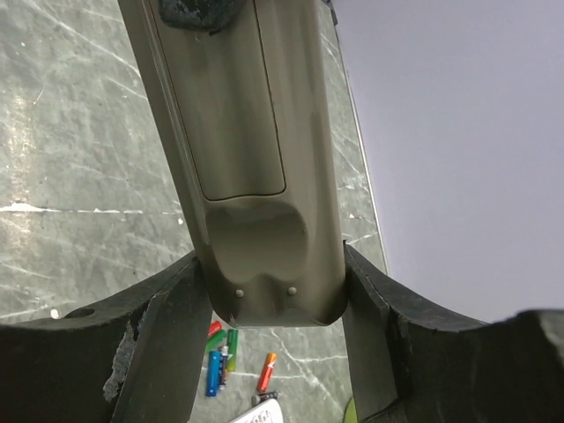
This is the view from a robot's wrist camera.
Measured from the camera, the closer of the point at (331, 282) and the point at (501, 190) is the point at (331, 282).
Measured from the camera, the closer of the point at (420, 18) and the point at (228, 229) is the point at (228, 229).
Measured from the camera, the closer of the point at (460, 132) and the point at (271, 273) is the point at (271, 273).
